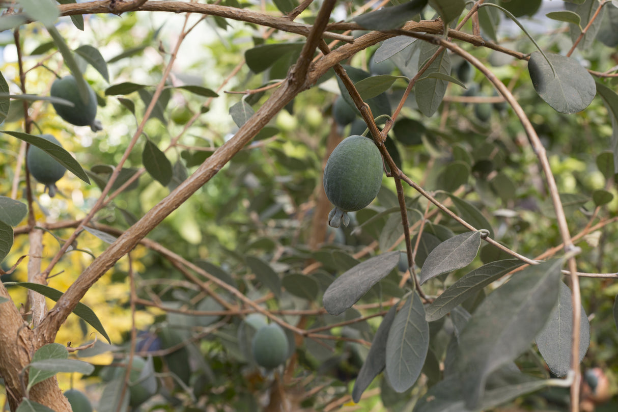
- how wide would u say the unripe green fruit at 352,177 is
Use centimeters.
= 3.4
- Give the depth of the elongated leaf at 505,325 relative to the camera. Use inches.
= 10.5
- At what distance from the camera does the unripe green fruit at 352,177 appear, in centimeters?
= 37.6
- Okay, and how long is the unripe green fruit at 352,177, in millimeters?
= 55
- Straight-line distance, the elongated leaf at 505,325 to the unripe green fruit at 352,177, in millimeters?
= 139
